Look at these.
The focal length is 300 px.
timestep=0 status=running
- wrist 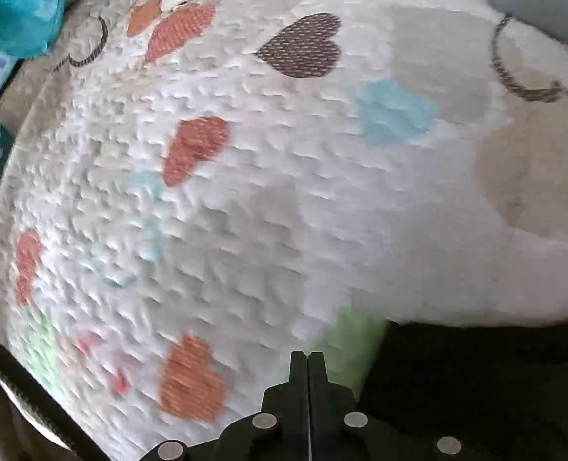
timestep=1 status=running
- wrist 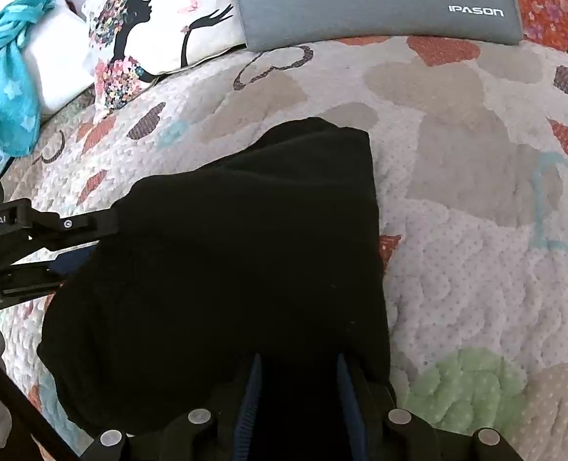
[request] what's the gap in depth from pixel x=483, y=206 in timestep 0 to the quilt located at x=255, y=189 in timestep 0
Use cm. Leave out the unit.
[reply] 5.1
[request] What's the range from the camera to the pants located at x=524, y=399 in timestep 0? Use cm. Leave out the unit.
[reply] 9.5
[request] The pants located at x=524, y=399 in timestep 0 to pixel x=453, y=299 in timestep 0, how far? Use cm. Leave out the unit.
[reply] 6.8
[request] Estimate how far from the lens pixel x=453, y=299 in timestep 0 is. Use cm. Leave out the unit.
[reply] 13.4
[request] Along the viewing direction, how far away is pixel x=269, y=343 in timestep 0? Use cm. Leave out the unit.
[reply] 16.1
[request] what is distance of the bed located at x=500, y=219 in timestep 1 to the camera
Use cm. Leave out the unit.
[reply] 13.9
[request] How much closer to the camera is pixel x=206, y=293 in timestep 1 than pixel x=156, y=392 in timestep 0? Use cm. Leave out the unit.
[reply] 4.1
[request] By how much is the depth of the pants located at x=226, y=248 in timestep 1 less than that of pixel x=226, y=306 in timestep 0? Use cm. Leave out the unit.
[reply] 4.0
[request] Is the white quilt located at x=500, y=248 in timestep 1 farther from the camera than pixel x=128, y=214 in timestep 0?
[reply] nope
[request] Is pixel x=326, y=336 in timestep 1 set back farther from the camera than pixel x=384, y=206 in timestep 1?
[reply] nope
